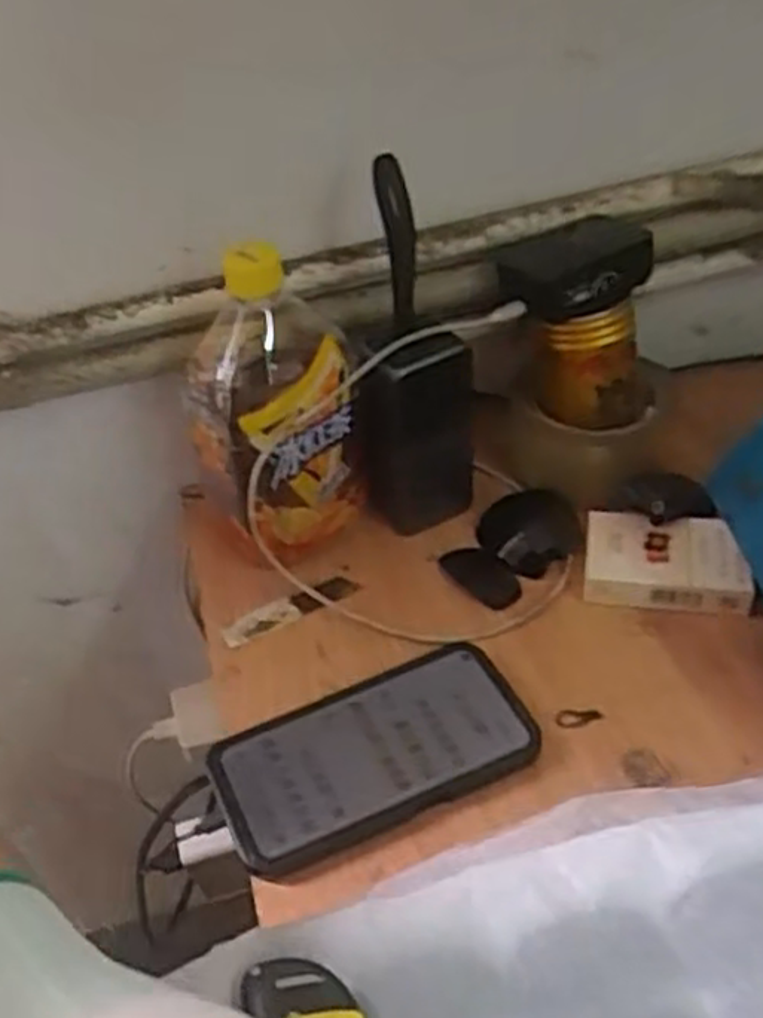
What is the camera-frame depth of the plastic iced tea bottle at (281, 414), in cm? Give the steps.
Edge pixels: (262, 242), (277, 547)
Real size across the line of sight ≈ 18.1 cm
Size in the image = √((277 − 262)² + (547 − 242)²) = 305 px
Focal length ≈ 1020 px
Depth = focal length × real size / size in the image = 1020 × 18.1 / 305 = 60.5 cm
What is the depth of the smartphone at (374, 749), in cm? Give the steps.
Edge pixels: (225, 822), (519, 698)
Real size across the line of sight ≈ 16.6 cm
Size in the image = √((519 − 225)² + (822 − 698)²) = 319 px
Depth = focal length × real size / size in the image = 1020 × 16.6 / 319 = 53.1 cm
